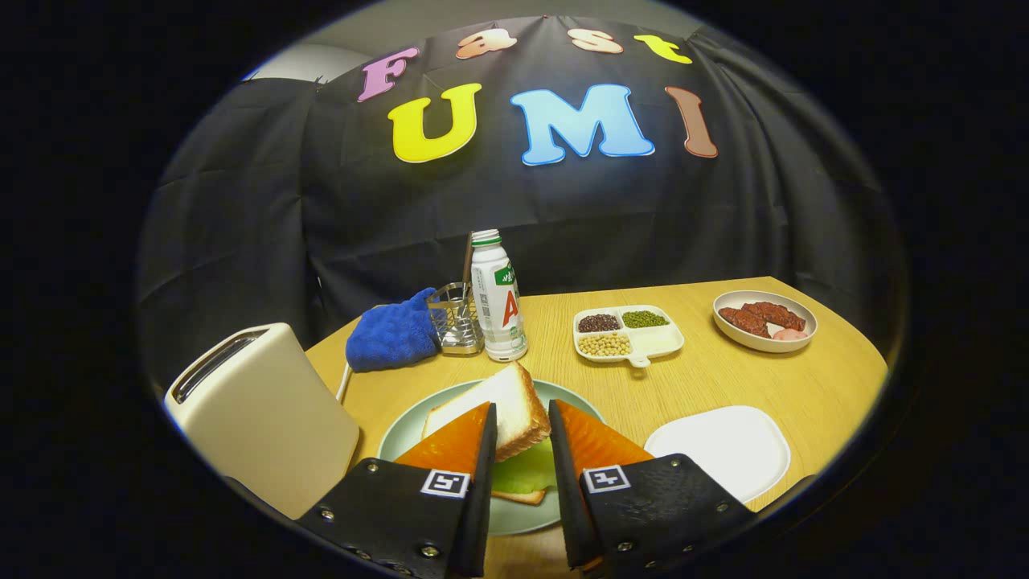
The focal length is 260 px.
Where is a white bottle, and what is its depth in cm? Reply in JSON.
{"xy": [496, 296], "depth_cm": 34.5}
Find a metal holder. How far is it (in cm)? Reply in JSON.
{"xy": [455, 319], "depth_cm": 40.8}
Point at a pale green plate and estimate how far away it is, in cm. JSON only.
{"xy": [401, 434], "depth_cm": 20.9}
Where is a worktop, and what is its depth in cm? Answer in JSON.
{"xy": [723, 378], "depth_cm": 24.1}
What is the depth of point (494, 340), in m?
0.374
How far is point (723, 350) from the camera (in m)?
0.294
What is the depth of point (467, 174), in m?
0.623
